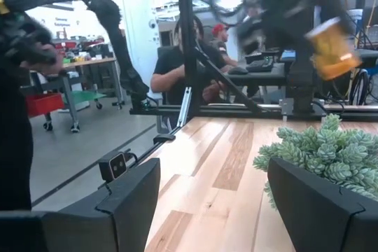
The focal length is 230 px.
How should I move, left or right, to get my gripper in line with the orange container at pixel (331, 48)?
right

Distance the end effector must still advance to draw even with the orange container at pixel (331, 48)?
20.2 centimetres

